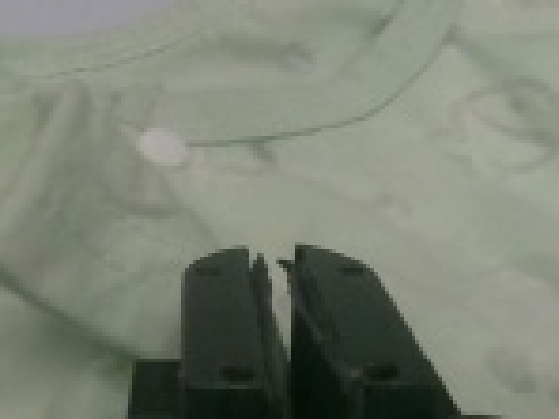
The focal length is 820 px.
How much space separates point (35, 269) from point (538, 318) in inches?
2.86

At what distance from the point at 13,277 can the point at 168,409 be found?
36 mm

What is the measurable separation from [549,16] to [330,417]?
13.6cm

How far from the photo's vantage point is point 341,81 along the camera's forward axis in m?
0.165

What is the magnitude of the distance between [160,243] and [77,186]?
1.5cm

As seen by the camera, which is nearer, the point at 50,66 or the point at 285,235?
the point at 285,235

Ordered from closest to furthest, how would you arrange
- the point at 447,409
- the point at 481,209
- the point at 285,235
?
the point at 447,409, the point at 285,235, the point at 481,209

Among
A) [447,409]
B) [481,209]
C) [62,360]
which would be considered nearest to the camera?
[447,409]

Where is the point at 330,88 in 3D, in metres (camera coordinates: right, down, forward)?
(0.009, -0.023, 0.164)

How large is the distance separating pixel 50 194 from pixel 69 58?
0.054 m

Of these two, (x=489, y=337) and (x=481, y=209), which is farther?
(x=481, y=209)

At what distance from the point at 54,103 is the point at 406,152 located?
0.214 ft

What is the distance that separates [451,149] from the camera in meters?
0.160

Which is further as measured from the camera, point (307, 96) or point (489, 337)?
point (307, 96)

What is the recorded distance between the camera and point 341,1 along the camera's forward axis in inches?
7.07

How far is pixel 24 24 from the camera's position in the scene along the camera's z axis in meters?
0.167

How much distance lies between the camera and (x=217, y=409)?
74mm

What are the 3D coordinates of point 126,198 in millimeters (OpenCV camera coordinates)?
(-23, -2, 123)

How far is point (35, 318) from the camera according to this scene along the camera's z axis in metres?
0.109

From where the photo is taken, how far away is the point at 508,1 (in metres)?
0.189

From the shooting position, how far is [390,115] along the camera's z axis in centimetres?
16.3

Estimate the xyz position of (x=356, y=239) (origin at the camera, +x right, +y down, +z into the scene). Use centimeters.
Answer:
(1.2, 0.5, 13.1)

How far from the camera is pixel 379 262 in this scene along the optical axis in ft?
0.403
